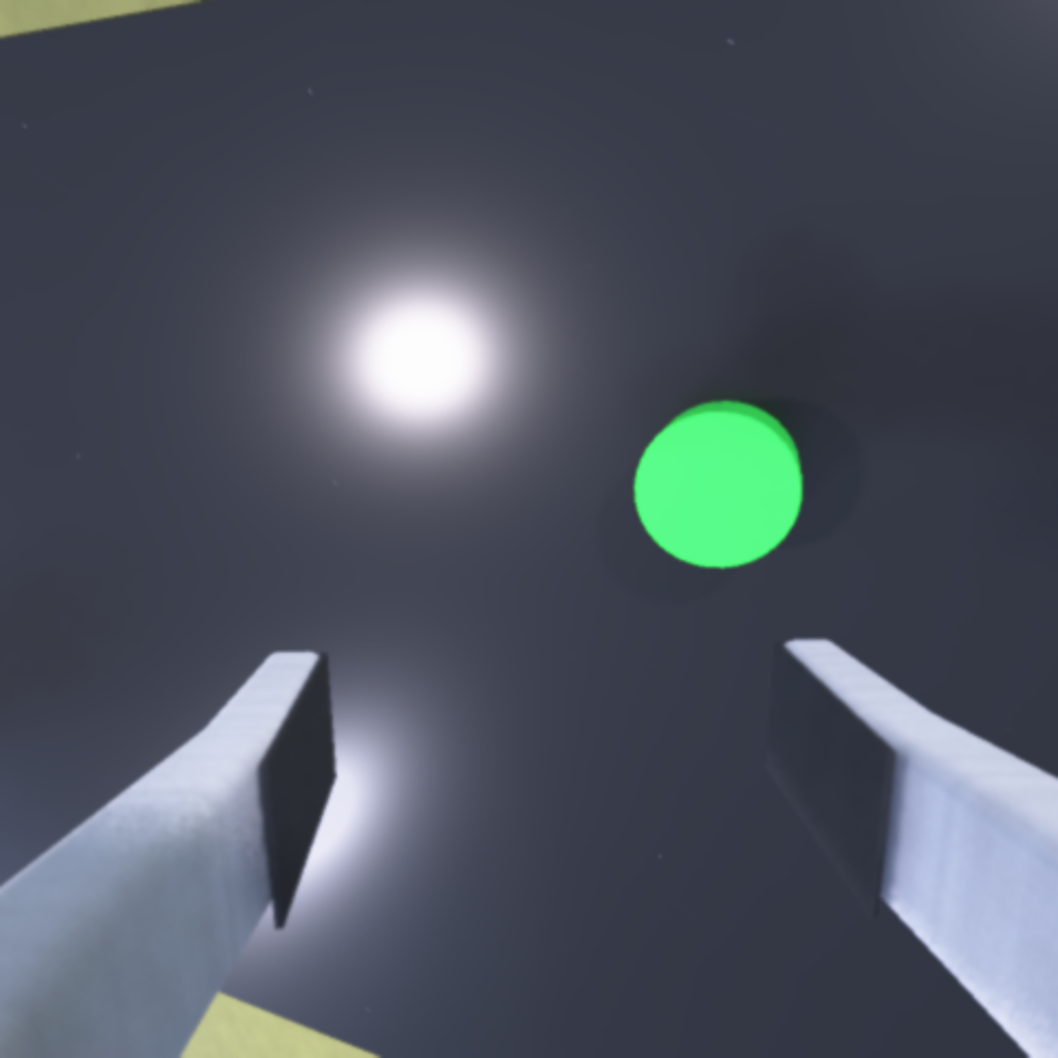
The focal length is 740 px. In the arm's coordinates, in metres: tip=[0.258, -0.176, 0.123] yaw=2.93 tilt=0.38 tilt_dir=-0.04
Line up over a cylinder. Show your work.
Cylinder: pixel (719, 486)
Where the gripper would land: (669, 501)
Error right in the image ≈ 0.016 m
Error up in the image ≈ 0.007 m
Image right, in the arm's axes = (cos(yaw), sin(yaw)) = (cos(2.93), sin(2.93)) = (-0.978, 0.210)
Image up, in the arm's axes = (-sin(yaw), cos(yaw)) = (-0.210, -0.978)
Move = error right × image right + error up × image up = 0.016 × (-0.978, 0.210) + 0.007 × (-0.210, -0.978) = (-0.017, -0.003) m
Target = tip + move = (0.258, -0.176) + (-0.017, -0.003) = (0.241, -0.179) m
Distance to move = √((-0.017)² + (-0.003)²) = 0.017 m
Already lined up (within 0.02 m)? 0.017 < 0.02, so yes
